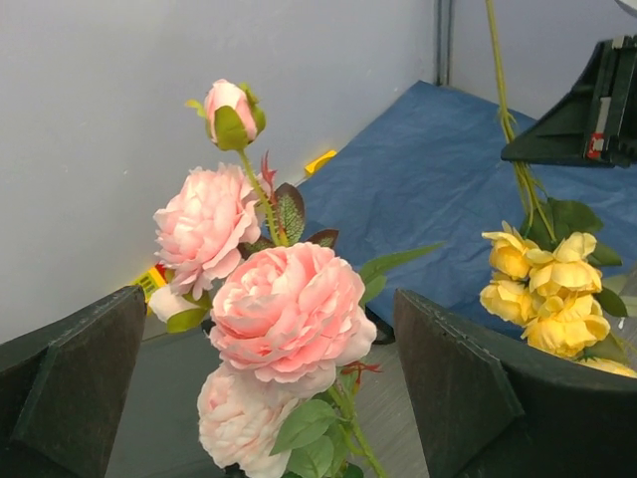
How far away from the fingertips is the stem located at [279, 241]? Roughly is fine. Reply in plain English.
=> About 73 mm straight-line.
